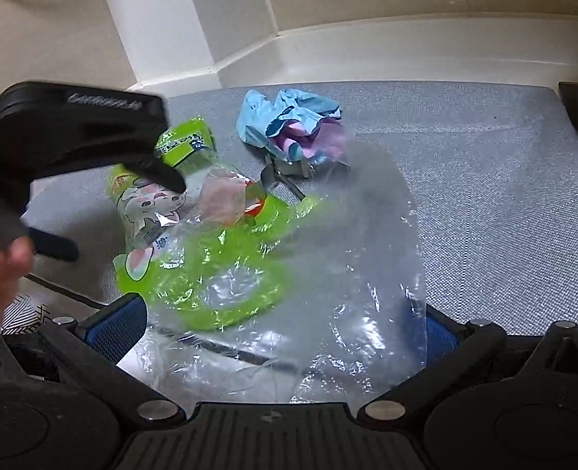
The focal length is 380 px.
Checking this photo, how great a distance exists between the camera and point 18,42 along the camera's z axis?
0.32 m

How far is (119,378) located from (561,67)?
45.3cm

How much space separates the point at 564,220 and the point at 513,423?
135mm

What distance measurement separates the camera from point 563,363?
2.79 inches

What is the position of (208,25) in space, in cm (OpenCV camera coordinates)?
(-9.1, -23.9, 38.7)

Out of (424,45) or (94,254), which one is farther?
(424,45)

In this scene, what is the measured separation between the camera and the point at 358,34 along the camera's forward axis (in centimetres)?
42.3

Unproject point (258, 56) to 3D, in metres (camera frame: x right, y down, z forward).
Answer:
(-0.038, -0.228, 0.456)

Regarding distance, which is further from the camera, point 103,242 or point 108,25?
point 108,25

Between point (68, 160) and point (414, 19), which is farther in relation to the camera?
point (414, 19)

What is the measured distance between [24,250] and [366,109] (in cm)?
25.6

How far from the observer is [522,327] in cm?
12.1

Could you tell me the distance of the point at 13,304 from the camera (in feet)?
0.73

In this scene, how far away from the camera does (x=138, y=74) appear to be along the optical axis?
18.37 inches

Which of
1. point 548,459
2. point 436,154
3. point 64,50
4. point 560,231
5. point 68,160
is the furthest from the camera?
point 64,50

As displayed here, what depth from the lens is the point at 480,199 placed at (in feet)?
0.62

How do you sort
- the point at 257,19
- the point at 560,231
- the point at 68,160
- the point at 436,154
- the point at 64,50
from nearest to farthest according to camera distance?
1. the point at 560,231
2. the point at 68,160
3. the point at 436,154
4. the point at 64,50
5. the point at 257,19

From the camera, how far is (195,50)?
404 mm

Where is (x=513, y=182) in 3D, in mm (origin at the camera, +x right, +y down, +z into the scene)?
(125, -27, 187)

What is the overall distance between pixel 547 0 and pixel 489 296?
36.6cm

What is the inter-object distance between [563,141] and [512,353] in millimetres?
175

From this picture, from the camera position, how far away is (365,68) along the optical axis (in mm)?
442

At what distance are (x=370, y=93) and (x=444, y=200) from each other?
0.504ft
